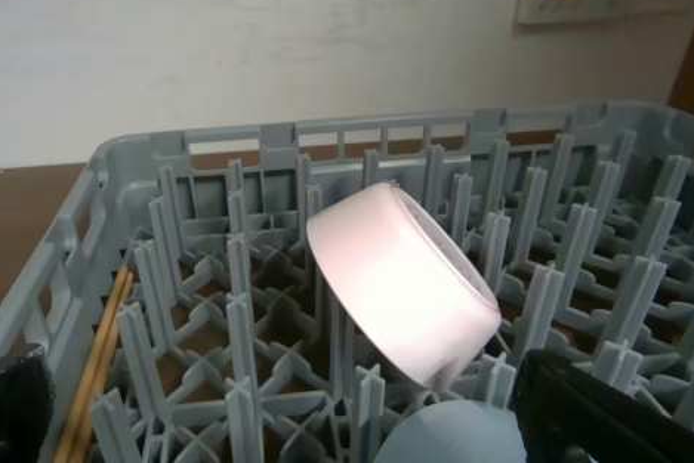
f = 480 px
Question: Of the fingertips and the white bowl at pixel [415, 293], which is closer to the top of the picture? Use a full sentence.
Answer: The white bowl at pixel [415, 293] is closer to the top edge than the fingertips.

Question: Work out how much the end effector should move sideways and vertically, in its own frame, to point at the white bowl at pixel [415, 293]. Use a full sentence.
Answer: The sideways and vertical offset from the gripper's axis to the white bowl at pixel [415, 293] is 6.3 cm right and 6.1 cm down.

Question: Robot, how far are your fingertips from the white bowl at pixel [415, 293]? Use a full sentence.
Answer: Right now, the white bowl at pixel [415, 293] is 14.0 cm from the gripper tips.

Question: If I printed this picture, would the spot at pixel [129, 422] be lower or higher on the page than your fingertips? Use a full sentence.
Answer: The spot at pixel [129, 422] is lower in the picture.

